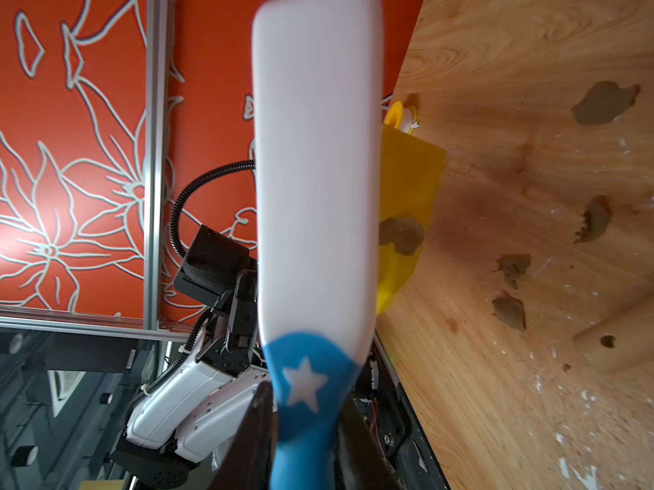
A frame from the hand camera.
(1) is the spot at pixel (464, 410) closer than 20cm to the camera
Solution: no
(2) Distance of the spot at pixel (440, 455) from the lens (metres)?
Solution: 0.303m
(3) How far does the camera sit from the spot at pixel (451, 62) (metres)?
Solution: 0.385m
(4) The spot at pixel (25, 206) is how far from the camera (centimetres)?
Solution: 50.0cm
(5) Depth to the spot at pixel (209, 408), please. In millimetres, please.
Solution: 358mm
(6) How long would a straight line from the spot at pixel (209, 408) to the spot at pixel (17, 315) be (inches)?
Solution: 24.3in
